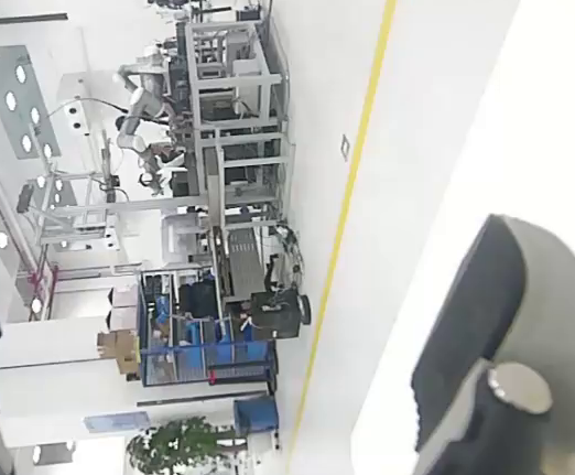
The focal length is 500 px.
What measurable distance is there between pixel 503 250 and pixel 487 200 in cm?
32.2

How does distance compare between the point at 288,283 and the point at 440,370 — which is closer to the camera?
the point at 440,370

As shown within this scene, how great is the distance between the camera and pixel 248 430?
18.243 feet

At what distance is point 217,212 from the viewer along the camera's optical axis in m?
4.491

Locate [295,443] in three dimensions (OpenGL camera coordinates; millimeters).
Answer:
(26, -2022, -5014)

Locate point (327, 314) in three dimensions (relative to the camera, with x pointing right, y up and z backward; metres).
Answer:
(0.248, -0.546, -3.680)

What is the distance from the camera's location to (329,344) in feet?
11.894

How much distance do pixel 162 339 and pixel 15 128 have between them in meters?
3.718

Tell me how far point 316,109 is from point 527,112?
3.196 m

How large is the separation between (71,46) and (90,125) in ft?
3.615

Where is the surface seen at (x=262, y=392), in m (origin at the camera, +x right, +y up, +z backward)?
(-0.341, -1.747, -5.681)

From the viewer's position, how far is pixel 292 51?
395.7 centimetres

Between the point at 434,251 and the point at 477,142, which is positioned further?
the point at 434,251

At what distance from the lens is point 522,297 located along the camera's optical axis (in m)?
0.091

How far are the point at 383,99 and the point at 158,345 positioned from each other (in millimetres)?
4004

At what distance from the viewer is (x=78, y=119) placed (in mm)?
6198

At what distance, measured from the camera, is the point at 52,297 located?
6830 millimetres

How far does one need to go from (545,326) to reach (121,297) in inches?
238.99

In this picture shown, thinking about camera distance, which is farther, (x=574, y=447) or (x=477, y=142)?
(x=477, y=142)

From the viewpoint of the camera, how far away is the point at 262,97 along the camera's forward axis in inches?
163.13

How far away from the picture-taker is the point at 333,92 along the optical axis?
304.3cm

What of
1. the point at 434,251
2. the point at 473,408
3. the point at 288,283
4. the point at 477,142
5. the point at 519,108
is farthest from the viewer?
the point at 288,283

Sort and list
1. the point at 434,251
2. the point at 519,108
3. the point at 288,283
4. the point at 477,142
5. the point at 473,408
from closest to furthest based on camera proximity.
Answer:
the point at 473,408 < the point at 519,108 < the point at 477,142 < the point at 434,251 < the point at 288,283
